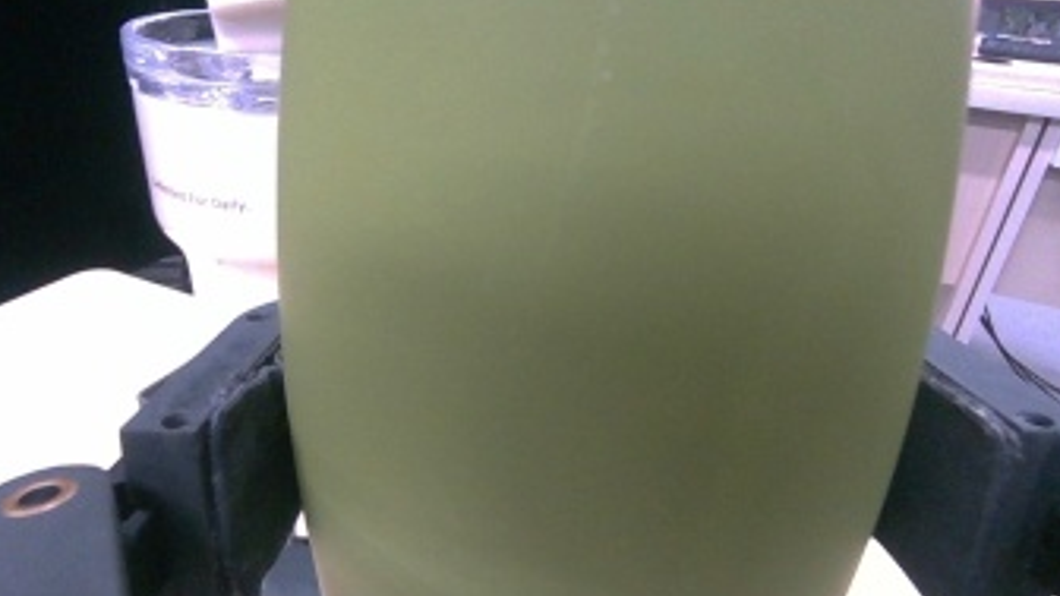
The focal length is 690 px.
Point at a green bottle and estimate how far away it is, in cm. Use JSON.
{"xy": [629, 285], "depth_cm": 5.2}
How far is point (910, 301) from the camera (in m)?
0.057
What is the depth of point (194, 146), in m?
0.207
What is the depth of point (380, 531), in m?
0.068
